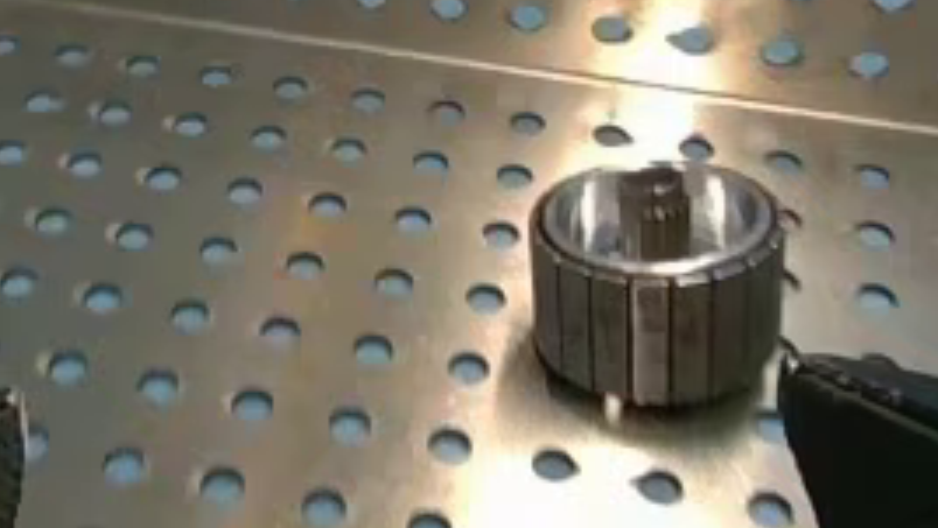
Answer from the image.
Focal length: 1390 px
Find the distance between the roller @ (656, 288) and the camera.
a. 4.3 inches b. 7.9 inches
b
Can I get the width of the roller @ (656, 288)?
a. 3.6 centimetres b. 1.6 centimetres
a
